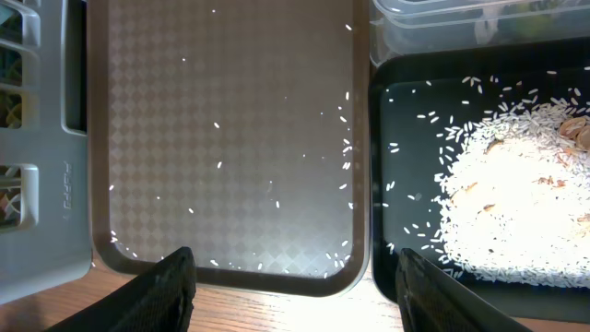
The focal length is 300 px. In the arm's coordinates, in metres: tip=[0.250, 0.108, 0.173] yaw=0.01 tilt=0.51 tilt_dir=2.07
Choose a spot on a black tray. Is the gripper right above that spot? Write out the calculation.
Black tray: pixel (519, 63)
Spot straight below the gripper: (344, 207)
Error right in the image ≈ 0.134 m
Error up in the image ≈ 0.115 m
Image right, in the arm's axes = (cos(yaw), sin(yaw)) = (cos(0.01), sin(0.01)) = (1.000, 0.010)
Image up, in the arm's axes = (-sin(yaw), cos(yaw)) = (-0.010, 1.000)
Move = error right · image right + error up · image up = 0.134 · (1.000, 0.010) + 0.115 · (-0.010, 1.000) = (0.133, 0.116) m
Goal = tip + move = (0.250, 0.108) + (0.133, 0.116) = (0.383, 0.224) m
Length of the move = √(0.133² + 0.116²) = 0.176 m
Lined up (within 0.02 m)? 0.176 ≥ 0.02, so no
